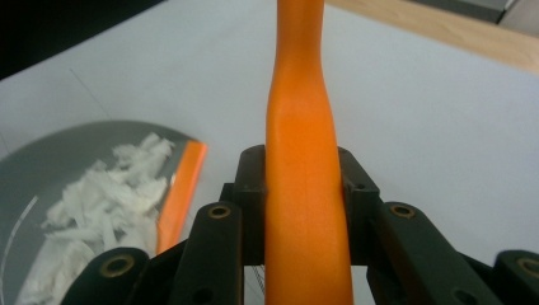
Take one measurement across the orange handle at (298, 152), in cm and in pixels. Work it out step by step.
Physical size: about 2.2 cm
Edges: (267, 152), (337, 152)
Size in pixels = 337 - 267 = 70 px
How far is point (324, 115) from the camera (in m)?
0.094
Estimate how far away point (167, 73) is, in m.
0.312
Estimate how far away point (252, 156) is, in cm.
9.8
